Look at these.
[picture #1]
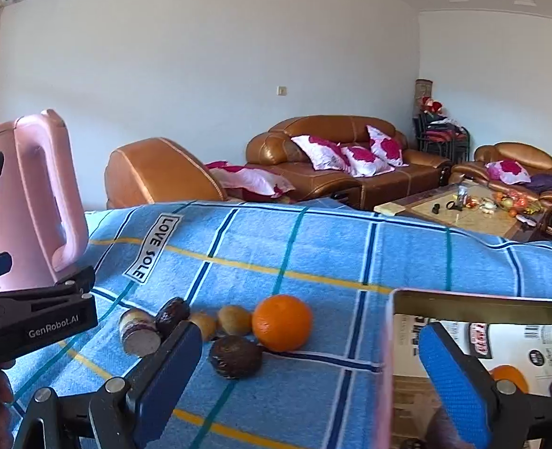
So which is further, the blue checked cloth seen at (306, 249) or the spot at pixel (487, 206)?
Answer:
spot at pixel (487, 206)
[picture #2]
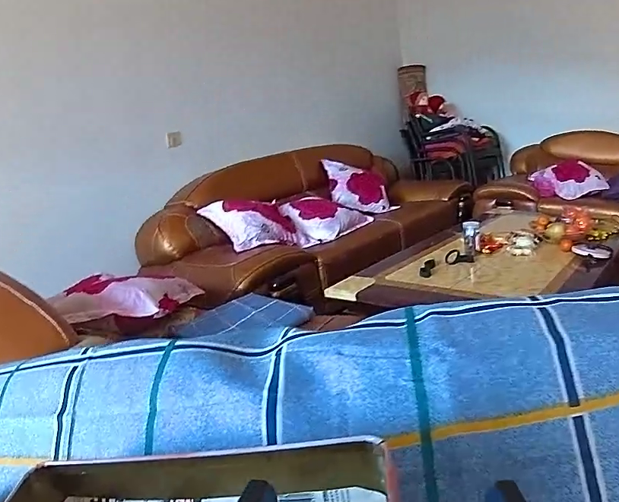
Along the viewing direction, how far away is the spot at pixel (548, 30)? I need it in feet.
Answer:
11.1
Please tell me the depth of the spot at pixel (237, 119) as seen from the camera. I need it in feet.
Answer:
9.9
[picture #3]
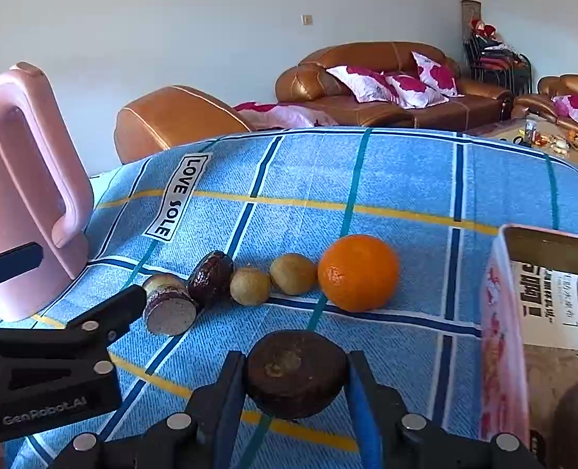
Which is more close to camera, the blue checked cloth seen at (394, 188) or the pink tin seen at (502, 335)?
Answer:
pink tin
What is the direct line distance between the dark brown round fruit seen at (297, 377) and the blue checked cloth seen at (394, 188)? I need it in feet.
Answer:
0.6
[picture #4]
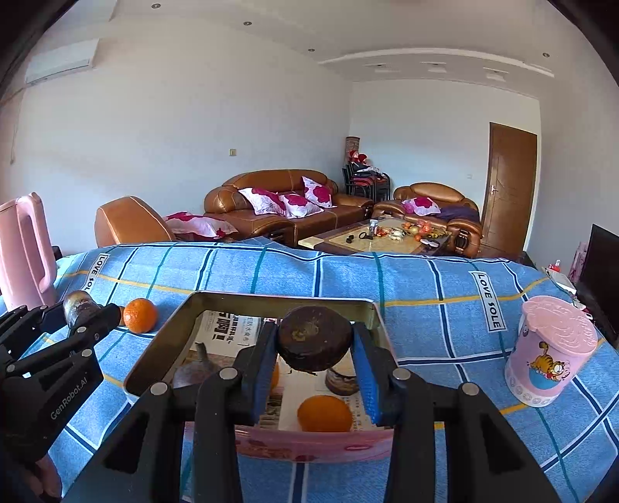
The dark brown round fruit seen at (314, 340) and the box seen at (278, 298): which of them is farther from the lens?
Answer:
box
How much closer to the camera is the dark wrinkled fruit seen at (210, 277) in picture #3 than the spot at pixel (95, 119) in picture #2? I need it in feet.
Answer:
7.0
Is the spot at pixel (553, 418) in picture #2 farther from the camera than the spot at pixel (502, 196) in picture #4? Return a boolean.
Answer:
false
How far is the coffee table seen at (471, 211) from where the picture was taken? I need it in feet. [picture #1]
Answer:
4.5
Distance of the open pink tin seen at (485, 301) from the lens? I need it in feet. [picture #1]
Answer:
0.6
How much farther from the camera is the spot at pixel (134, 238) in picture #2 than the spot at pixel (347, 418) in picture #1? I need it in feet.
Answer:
7.8
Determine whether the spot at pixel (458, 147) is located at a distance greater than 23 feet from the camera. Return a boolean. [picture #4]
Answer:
false
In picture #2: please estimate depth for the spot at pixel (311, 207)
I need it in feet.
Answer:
8.5
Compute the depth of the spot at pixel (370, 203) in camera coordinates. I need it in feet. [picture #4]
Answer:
11.1
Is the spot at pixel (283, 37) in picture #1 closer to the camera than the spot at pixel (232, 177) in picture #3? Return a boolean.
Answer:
false
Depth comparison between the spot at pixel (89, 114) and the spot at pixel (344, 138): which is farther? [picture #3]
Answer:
spot at pixel (89, 114)
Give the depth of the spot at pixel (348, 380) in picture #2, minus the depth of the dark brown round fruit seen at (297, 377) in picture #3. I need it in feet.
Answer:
0.5
